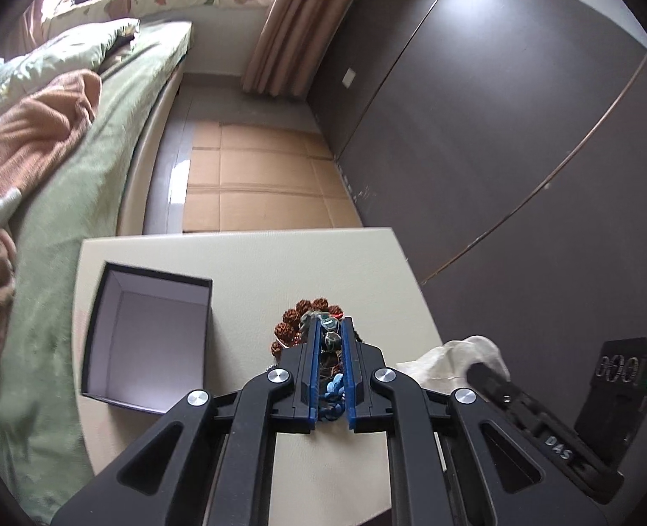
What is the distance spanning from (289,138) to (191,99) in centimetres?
65.0

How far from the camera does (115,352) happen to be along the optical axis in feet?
0.58

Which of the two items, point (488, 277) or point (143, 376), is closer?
point (143, 376)

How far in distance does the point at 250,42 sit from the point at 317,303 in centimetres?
162.3

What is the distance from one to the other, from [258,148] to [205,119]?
1.164ft

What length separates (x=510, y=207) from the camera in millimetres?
518

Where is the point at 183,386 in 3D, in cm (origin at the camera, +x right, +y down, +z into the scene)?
(-12.8, 11.1, 19.2)

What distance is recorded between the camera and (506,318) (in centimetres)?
53.7

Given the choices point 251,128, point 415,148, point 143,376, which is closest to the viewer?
point 143,376

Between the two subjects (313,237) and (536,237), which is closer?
(313,237)

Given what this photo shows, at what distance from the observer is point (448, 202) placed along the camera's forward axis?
27.45 inches

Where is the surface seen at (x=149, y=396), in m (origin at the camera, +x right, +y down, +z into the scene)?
(-0.157, 0.120, 0.173)

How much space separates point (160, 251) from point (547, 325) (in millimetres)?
748

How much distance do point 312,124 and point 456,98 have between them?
0.97 m

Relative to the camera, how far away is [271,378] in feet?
0.26

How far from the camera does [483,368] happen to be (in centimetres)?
15.2

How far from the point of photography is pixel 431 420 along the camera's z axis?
64mm

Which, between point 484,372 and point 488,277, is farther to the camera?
point 488,277

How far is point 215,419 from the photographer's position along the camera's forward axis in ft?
0.21

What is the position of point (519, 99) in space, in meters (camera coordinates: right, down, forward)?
(0.502, -0.419, 0.424)

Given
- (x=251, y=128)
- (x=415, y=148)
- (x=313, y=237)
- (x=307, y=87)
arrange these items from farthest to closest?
(x=307, y=87)
(x=251, y=128)
(x=415, y=148)
(x=313, y=237)

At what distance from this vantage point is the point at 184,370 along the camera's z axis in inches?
7.94

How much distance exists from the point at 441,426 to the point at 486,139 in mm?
740
